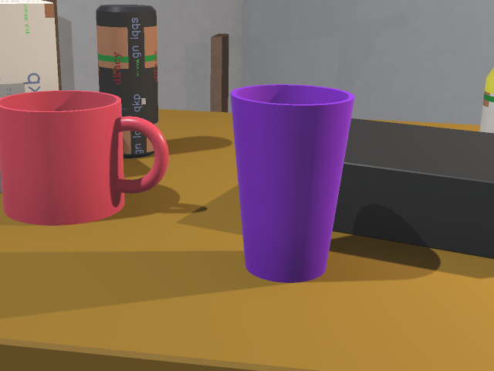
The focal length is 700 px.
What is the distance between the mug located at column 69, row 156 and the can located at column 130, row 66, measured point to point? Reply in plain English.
It comes to 17.6cm.
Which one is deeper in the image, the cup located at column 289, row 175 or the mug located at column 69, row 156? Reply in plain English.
Probably the mug.
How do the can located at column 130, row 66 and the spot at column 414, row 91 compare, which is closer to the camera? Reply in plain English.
It's the can located at column 130, row 66.
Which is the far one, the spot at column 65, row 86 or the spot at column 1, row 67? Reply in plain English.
That's the spot at column 65, row 86.
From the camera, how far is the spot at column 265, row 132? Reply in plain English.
Somewhere near 36.0cm.
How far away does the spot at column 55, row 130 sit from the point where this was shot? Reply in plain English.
45.1cm or so.
